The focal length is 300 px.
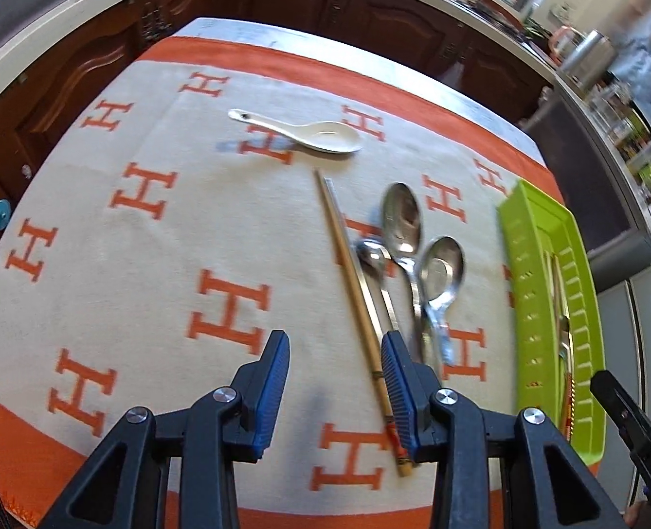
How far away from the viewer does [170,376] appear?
0.492 ft

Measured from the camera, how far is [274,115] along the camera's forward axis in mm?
260

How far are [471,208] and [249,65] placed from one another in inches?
11.87

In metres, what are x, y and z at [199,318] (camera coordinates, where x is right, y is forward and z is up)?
(-0.077, 0.169, -0.033)

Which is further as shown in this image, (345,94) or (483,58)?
(483,58)

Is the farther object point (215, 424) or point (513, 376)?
point (513, 376)

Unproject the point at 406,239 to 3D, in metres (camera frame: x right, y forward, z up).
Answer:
(0.062, 0.223, 0.019)

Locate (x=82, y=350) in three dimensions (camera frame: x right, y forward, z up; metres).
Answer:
(-0.153, 0.136, -0.054)

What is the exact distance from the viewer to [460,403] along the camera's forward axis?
0.073 m

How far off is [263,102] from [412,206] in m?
0.180

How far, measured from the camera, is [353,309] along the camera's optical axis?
20.1cm

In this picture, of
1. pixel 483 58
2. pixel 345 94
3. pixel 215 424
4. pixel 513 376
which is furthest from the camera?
pixel 483 58

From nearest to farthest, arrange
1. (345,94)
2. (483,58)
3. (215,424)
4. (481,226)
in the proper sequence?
(215,424) < (481,226) < (345,94) < (483,58)

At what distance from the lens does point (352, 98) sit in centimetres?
30.7

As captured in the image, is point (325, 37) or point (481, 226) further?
point (325, 37)

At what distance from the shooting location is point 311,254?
0.687 feet

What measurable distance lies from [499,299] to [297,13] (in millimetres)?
914

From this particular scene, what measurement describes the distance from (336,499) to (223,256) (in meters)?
0.174

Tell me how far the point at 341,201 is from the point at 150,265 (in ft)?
0.498

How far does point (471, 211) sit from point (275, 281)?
215mm

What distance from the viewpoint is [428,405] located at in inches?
2.95

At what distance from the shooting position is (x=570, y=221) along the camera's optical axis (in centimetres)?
28.7

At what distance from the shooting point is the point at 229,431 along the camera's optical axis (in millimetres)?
69
